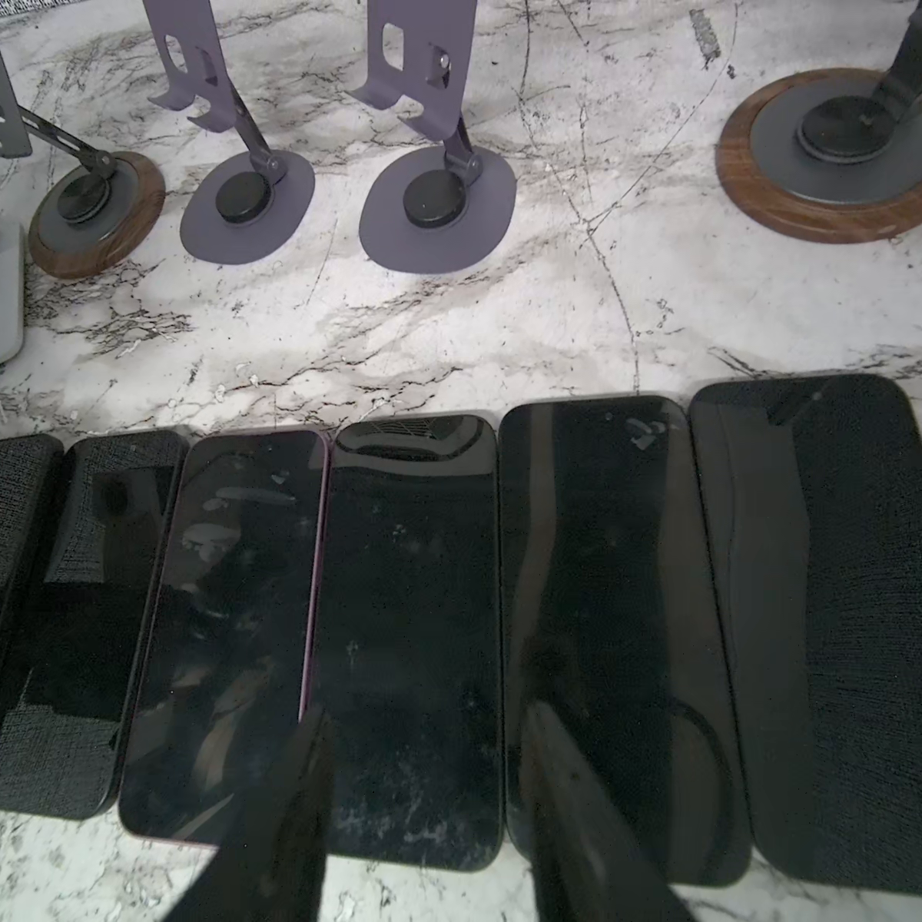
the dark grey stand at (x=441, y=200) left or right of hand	right
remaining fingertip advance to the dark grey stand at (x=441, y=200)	8.9 inches
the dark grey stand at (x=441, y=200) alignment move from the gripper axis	0.5 inches to the right, 2.9 inches up
